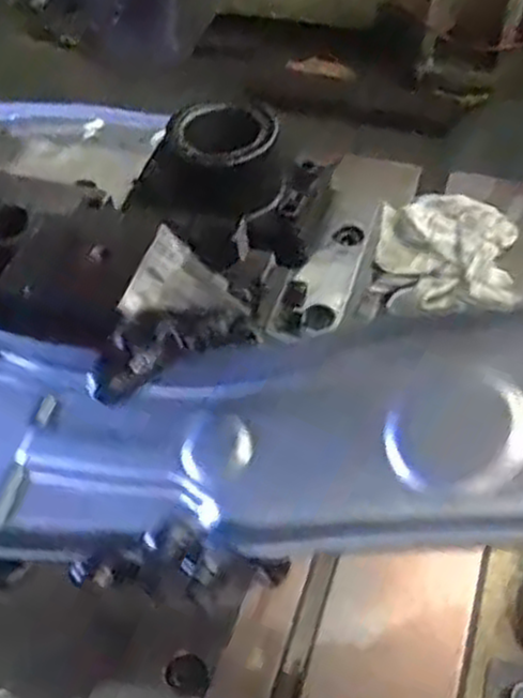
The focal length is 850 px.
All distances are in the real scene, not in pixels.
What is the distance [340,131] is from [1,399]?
7.833 feet

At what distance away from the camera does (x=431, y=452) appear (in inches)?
10.40

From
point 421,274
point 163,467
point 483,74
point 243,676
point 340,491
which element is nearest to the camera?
point 340,491

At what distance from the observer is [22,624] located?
0.429m

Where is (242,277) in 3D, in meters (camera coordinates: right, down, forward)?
(-0.011, -0.038, 0.474)

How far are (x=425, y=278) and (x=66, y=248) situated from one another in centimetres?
46.3

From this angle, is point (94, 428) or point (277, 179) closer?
point (94, 428)

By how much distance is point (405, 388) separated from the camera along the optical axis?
281 millimetres

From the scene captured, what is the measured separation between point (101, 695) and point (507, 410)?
0.286 m

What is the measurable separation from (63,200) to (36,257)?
0.148 metres

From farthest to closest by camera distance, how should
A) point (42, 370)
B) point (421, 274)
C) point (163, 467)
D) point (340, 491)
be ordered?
point (421, 274)
point (42, 370)
point (163, 467)
point (340, 491)

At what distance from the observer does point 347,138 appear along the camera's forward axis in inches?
102.86

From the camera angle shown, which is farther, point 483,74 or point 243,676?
point 483,74

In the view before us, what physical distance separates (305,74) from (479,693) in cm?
214.6

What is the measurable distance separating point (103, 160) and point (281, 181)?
152 millimetres

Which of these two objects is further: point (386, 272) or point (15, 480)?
point (386, 272)

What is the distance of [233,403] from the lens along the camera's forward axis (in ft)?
1.008

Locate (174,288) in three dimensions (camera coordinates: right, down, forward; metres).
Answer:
(-0.045, -0.030, 0.442)

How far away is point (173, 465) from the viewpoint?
30.2cm

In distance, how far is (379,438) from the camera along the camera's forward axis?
0.275 meters

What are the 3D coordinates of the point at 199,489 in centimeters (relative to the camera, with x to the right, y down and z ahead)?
(-2.2, 5.0, 29.2)

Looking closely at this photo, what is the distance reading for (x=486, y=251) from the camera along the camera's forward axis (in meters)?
0.816

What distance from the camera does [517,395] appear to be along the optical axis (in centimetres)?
26.0
